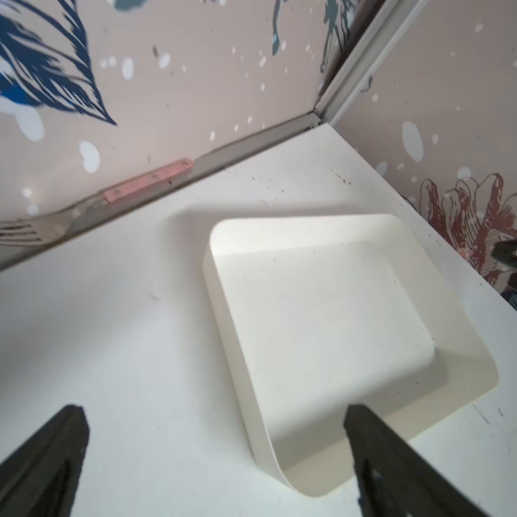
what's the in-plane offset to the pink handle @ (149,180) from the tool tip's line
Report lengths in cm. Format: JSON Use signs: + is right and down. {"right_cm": -7.4, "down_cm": -1.2}
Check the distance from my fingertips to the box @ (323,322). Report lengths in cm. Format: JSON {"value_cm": 22.2}
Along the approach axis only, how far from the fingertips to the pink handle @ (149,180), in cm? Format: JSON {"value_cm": 24.8}
